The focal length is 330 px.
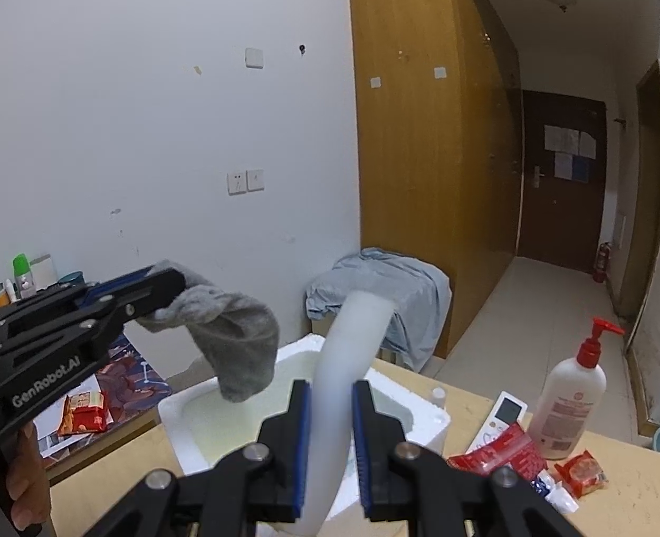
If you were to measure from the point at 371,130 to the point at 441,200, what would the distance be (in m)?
0.53

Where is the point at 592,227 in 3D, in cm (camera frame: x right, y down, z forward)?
(297.5, -57.6, 276.7)

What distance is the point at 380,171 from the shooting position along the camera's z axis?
1.67m

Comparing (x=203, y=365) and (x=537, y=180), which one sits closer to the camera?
(x=203, y=365)

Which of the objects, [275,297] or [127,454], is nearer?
[127,454]

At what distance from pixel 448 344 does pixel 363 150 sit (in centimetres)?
117.6

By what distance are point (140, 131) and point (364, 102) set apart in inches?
46.22

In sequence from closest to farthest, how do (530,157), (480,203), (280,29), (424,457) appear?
1. (424,457)
2. (280,29)
3. (480,203)
4. (530,157)

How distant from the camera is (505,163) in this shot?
226.9 centimetres

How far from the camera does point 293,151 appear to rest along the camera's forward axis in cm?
136.3

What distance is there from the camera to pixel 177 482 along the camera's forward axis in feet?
0.20

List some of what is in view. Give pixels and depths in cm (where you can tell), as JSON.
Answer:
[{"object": "white foam tube", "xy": [356, 337], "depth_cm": 12.8}, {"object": "open foam box", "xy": [427, 413], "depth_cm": 21.4}, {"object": "remote", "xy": [500, 416], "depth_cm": 36.1}, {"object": "lotion bottle", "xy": [573, 396], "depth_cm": 26.2}, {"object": "wooden table", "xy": [646, 500]}, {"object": "grey sock", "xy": [235, 340], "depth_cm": 19.8}]

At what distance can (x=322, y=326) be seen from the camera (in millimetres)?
1503

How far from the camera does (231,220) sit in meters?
1.19

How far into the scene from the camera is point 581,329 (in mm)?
1885

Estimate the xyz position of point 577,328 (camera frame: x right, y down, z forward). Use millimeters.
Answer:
(1895, 395, 1902)

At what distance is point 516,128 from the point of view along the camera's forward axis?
8.665 feet

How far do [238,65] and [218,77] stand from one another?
10.8 cm
